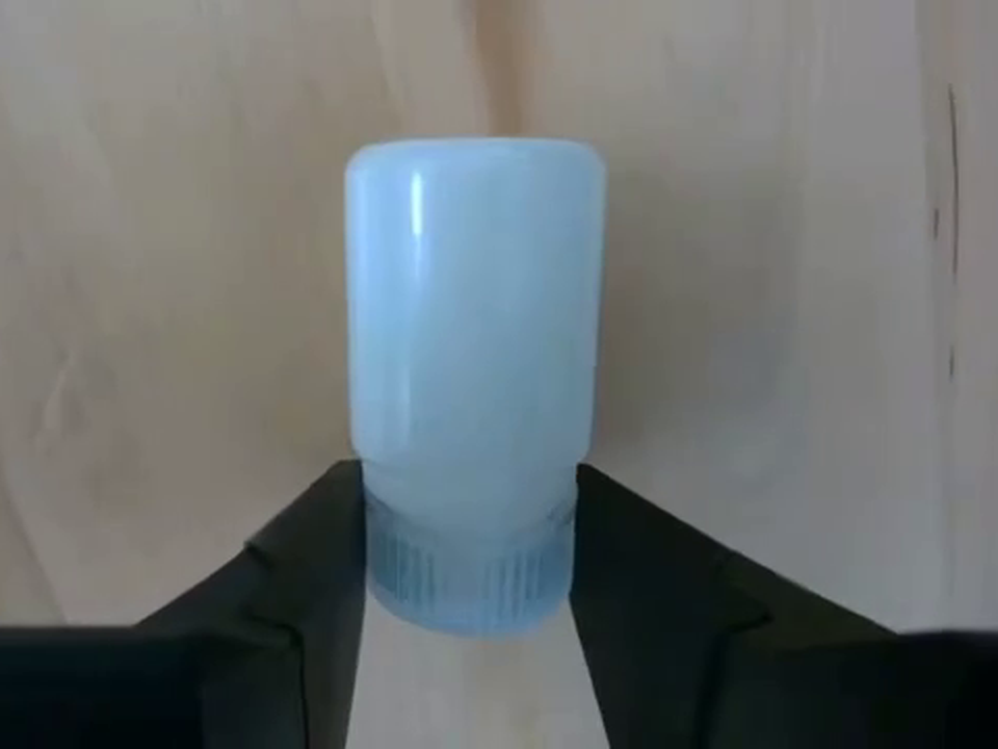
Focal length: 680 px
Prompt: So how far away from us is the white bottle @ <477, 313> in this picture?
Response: 8.2 centimeters

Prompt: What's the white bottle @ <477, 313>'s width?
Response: 3.3 centimeters

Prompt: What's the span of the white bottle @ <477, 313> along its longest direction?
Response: 6.4 centimeters

